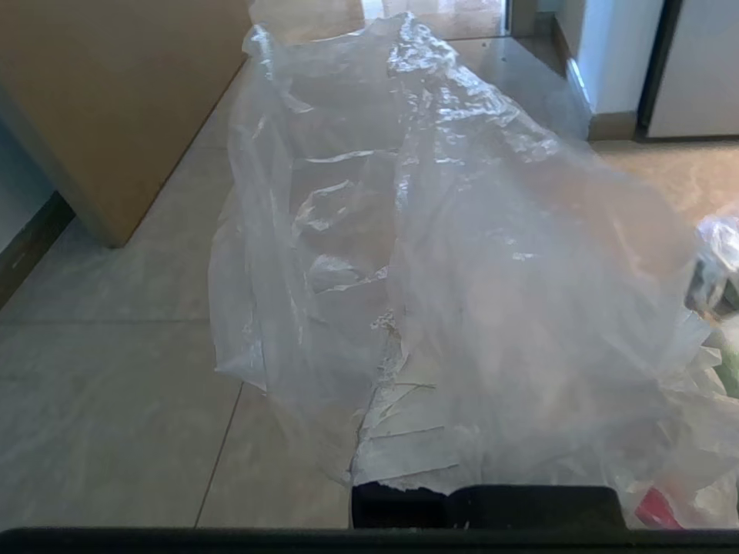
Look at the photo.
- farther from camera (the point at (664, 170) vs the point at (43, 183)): The point at (43, 183).
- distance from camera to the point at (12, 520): 76.0 cm.
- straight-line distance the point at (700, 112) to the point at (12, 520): 150.7 cm.
